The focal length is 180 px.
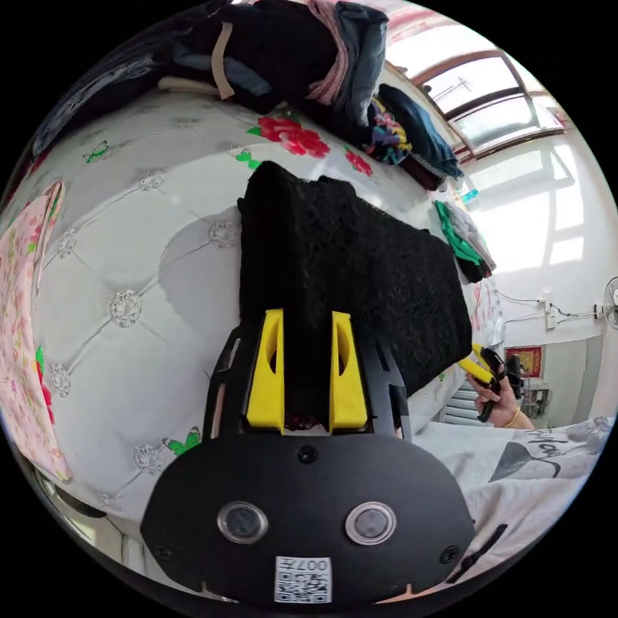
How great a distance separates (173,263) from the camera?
0.154 meters

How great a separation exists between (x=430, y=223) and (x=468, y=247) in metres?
0.238

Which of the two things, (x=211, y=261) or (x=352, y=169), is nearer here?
(x=211, y=261)

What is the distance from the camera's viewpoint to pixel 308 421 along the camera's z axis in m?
0.193

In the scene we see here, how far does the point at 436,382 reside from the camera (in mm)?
373

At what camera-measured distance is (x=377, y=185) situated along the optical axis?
15.03 inches

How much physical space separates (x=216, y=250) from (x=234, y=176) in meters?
0.125

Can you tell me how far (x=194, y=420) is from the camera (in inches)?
5.57

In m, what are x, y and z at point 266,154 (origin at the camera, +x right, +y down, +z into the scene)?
(-0.075, -0.273, 0.230)

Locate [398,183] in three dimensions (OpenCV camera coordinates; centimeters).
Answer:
(28.5, -42.7, 45.9)

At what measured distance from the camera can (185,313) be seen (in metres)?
0.156

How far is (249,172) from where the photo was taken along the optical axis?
21.1 centimetres

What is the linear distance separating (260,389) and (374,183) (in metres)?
0.513

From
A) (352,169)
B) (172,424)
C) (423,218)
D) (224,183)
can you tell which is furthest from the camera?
(423,218)

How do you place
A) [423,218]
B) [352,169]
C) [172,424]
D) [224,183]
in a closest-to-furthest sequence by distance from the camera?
[172,424] → [224,183] → [352,169] → [423,218]

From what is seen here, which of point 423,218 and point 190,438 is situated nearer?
point 190,438

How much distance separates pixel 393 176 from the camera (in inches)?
17.99

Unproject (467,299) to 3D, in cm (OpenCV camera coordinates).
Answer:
(72.5, -7.3, 65.5)

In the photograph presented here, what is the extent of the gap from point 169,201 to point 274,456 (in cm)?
26.4

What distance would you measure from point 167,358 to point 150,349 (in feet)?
0.068

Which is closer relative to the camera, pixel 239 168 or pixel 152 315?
pixel 152 315

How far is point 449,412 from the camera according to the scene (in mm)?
1845
